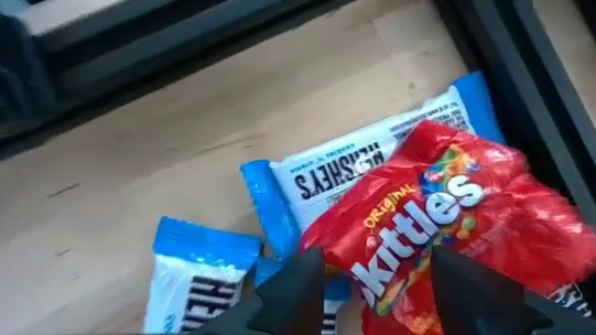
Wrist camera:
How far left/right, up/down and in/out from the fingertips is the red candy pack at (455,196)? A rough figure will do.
23 mm right, 16 mm up, 12 mm forward
